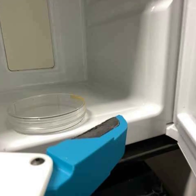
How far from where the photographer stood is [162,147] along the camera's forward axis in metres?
0.231

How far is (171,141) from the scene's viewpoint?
0.239 metres

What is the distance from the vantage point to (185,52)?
21.1 cm

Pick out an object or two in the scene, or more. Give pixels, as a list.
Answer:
- incubator floor (105, 107)
- clear petri dish (47, 118)

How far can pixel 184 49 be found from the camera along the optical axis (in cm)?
21.0

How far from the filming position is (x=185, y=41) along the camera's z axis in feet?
0.684

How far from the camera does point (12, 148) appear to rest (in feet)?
0.546

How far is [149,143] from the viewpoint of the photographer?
0.760ft
